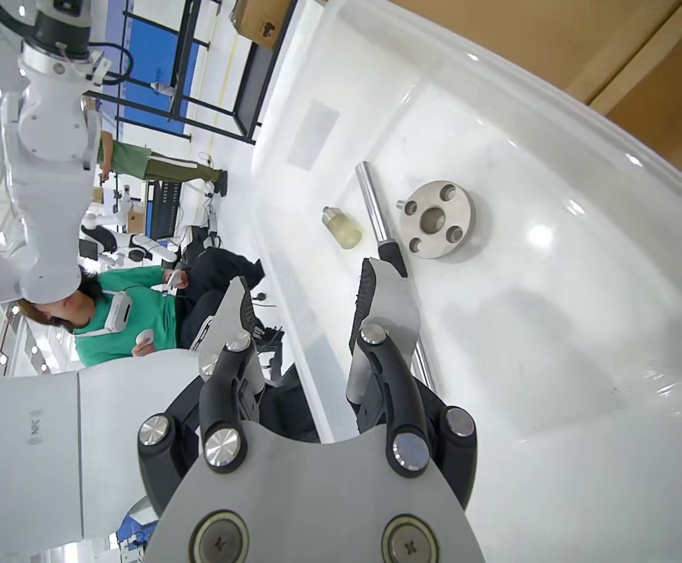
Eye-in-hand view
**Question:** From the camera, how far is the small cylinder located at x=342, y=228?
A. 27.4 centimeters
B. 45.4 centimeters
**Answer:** A. 27.4 centimeters

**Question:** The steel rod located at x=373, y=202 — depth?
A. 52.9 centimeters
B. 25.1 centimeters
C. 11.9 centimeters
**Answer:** B. 25.1 centimeters

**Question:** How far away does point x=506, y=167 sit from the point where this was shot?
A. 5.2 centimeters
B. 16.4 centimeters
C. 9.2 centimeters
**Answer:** B. 16.4 centimeters

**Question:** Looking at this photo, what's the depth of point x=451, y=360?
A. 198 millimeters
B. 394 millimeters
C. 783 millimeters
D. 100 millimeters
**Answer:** A. 198 millimeters

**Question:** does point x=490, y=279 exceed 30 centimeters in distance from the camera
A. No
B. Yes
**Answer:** A. No

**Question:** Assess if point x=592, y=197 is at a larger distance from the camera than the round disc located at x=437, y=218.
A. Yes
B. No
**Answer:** B. No

